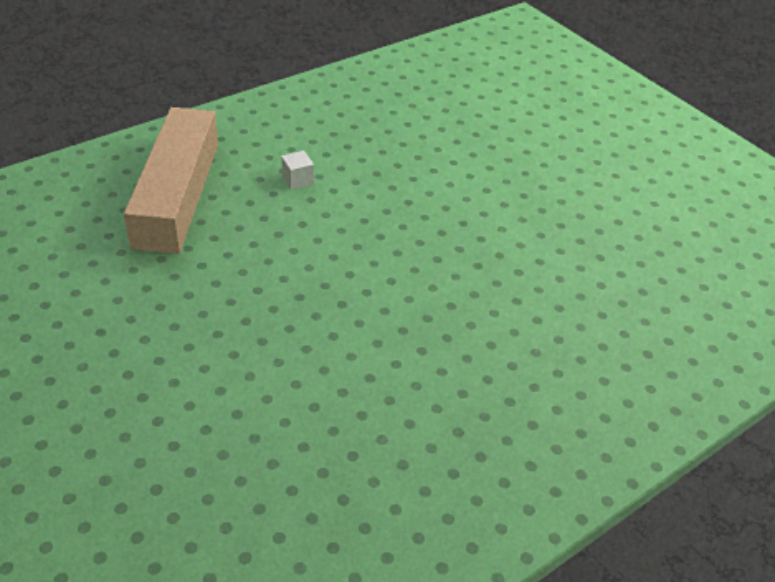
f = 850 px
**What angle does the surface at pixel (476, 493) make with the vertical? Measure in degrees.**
90°

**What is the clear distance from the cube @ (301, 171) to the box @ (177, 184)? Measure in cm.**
9.5 cm

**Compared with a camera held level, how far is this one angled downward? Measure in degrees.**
45°

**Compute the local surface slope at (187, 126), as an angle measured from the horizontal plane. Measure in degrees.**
0°

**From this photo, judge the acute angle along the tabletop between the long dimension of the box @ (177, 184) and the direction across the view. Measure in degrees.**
86°

